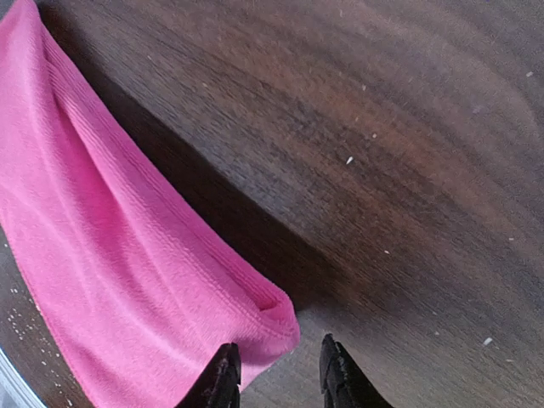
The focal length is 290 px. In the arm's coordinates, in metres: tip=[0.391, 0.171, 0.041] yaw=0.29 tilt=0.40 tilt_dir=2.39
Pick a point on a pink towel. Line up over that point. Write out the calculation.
Pink towel: at (138, 289)
Spot straight below the gripper: (284, 347)
Gap right in the picture ≈ -0.065 m
Gap up in the picture ≈ 0.016 m
Picture right, in the arm's axes = (cos(yaw), sin(yaw)) = (cos(0.29), sin(0.29)) = (0.958, 0.286)
Picture up, in the arm's axes = (-sin(yaw), cos(yaw)) = (-0.286, 0.958)
Move = gap right × picture right + gap up × picture up = -0.065 × (0.958, 0.286) + 0.016 × (-0.286, 0.958) = (-0.067, -0.003) m
Goal = tip + move = (0.391, 0.171) + (-0.067, -0.003) = (0.324, 0.168) m
Distance to move = √((-0.067)² + (-0.003)²) = 0.067 m
Lined up to begin with (within 0.02 m)? 0.067 ≥ 0.02, so no
